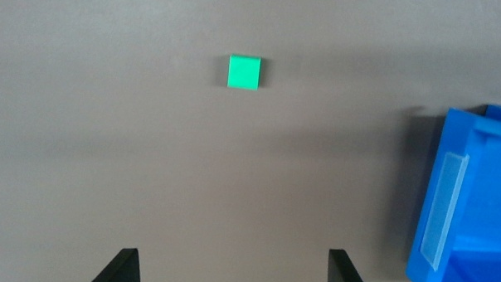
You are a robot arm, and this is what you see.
[request] Are the jaws located left of the blue bin at pixel <463, 260> in this frame?
[A] Yes [B] No
[reply] [A] Yes
[request] Left or right: which way does the green cube at pixel <244, 68> travel to reach the blue bin at pixel <463, 260> in this shot?
[A] left [B] right
[reply] [B] right
[request] To drag the green cube at pixel <244, 68> across to the blue bin at pixel <463, 260>, does it go up or down in the image?
[A] up [B] down
[reply] [B] down
